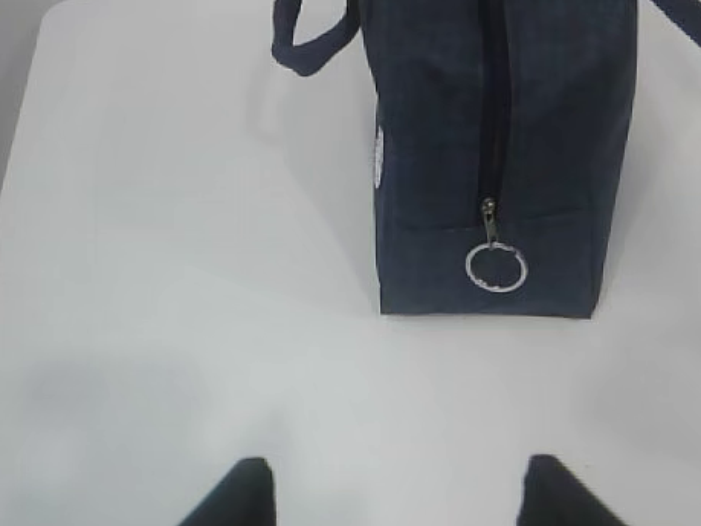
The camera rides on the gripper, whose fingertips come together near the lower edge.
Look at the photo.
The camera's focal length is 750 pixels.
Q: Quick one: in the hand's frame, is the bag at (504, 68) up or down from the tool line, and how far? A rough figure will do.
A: 6 cm up
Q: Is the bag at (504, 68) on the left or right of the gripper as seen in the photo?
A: Right
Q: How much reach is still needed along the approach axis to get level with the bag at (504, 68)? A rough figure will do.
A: 21 cm
